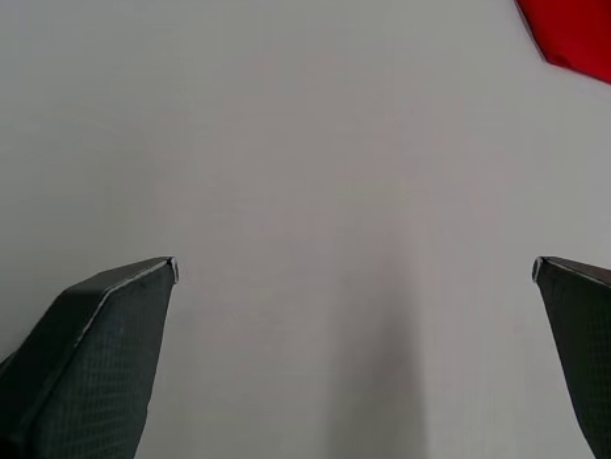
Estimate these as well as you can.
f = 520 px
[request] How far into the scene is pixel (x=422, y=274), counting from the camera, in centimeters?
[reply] roughly 13.5 cm
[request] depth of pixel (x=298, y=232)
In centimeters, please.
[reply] roughly 12.9 cm
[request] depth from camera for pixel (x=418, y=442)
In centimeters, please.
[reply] roughly 10.8 cm
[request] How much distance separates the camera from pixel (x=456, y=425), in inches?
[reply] roughly 4.4 in
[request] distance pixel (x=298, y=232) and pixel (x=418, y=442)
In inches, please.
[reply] roughly 2.2 in
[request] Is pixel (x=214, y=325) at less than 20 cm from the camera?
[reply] yes
